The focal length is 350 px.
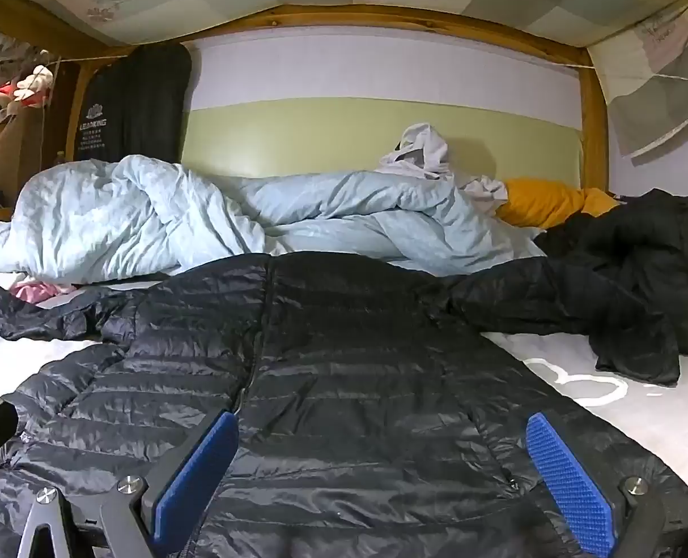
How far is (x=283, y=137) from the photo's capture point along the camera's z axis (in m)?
1.071

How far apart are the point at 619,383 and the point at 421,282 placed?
347 millimetres

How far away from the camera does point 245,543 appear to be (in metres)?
0.124

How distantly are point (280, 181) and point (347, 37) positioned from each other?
2.170 feet

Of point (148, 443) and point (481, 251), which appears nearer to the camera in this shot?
point (148, 443)

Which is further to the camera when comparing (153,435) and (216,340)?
(216,340)

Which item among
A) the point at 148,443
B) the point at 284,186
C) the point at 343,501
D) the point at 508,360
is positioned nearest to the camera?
the point at 343,501

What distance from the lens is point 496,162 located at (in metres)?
1.066

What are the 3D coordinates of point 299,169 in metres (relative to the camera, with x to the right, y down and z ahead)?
(-0.148, -0.354, 1.085)

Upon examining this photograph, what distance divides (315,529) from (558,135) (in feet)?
4.502

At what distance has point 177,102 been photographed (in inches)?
39.82

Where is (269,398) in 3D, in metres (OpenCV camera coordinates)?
(-0.062, 0.094, 0.265)

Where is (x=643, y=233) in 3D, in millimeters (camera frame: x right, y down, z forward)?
(405, -75, 345)

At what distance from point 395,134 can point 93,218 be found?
917 mm

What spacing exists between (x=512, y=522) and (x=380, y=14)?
1.306 m

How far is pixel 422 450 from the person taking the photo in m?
0.197

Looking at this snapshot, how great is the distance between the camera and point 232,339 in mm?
372

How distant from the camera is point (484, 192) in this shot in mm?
893

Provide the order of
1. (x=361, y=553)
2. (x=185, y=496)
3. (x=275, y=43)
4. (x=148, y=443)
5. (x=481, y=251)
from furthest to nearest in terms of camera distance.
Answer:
(x=275, y=43)
(x=481, y=251)
(x=148, y=443)
(x=361, y=553)
(x=185, y=496)

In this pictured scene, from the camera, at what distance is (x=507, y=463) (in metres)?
0.176

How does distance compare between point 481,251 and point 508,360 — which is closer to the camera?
point 508,360

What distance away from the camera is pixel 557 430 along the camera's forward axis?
0.083 m

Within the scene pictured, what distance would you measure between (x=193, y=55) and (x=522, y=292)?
4.332ft
